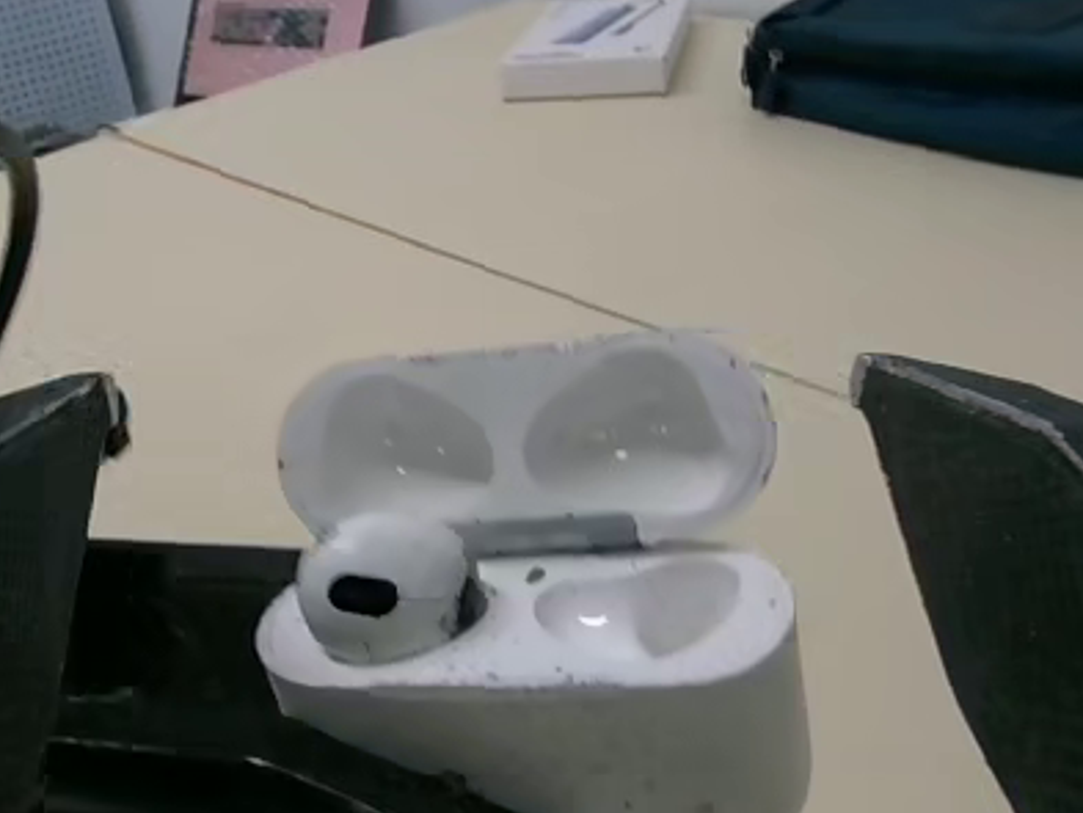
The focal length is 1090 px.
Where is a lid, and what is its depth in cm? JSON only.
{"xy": [613, 442], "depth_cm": 11.3}
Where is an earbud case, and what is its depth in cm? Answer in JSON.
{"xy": [621, 701], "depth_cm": 9.4}
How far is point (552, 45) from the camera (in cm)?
69.6
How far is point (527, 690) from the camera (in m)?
0.095
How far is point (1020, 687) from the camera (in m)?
0.077
